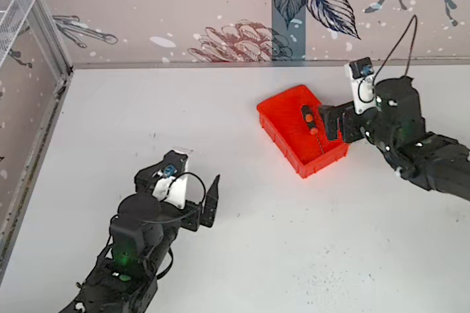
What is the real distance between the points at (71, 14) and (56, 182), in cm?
40.6
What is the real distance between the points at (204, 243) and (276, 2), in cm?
57.4
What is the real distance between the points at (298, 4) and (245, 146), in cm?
36.2
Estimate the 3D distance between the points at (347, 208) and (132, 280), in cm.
47.1
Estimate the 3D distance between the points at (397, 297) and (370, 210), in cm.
17.0
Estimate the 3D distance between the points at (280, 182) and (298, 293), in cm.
24.4
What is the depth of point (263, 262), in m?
0.903
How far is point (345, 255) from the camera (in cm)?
91.5
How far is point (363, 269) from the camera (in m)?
0.901
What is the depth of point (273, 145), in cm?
107.5
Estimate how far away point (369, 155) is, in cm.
106.8
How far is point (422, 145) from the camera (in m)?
0.716
